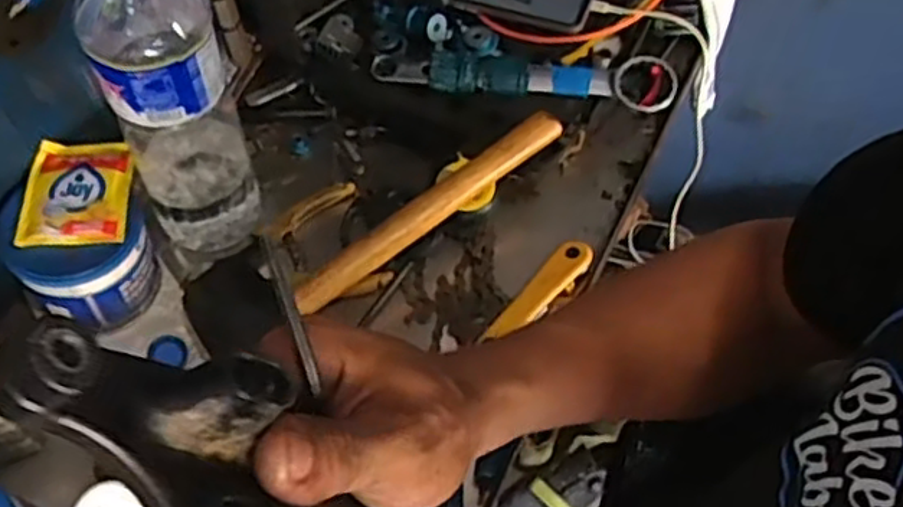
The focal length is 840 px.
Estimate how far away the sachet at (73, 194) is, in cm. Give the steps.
Endpoints: (23, 194), (130, 194)
Physical span ≈ 8.4 cm
Apparent span = 130 − 23 = 107 px
Distance from the camera = focal length × physical span / apparent span = 840 × 8.4 / 107 = 65.9 cm
